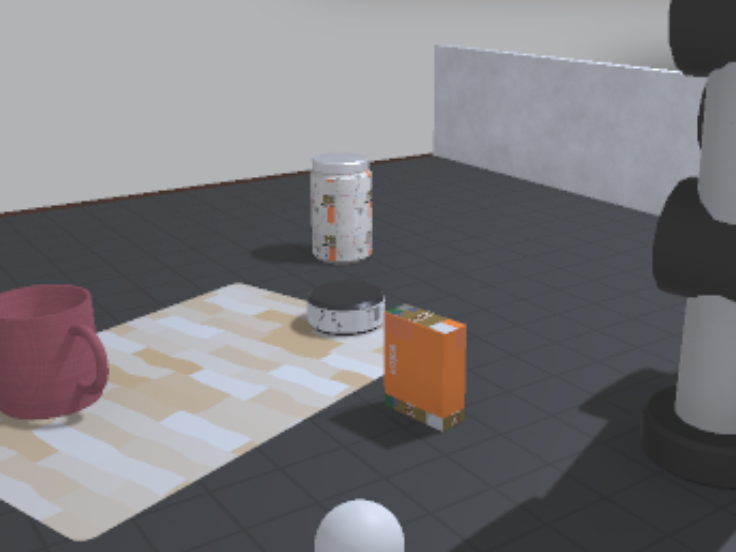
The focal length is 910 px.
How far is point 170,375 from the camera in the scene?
0.883 meters

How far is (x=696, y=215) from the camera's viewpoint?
64.8cm

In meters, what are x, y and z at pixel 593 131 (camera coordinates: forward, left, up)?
(1.502, -0.377, 0.240)

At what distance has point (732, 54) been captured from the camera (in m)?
0.592

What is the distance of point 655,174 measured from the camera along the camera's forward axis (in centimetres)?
140.8

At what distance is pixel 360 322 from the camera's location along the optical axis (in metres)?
0.963

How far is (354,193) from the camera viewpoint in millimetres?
1173

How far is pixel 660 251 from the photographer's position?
26.10 inches

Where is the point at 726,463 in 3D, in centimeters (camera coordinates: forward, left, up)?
(65.9, -26.7, -13.9)

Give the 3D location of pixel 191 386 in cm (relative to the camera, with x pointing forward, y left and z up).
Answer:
(85.9, 16.5, -10.4)

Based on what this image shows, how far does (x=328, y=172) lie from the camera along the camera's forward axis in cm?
116.6

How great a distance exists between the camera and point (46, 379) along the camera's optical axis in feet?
2.597
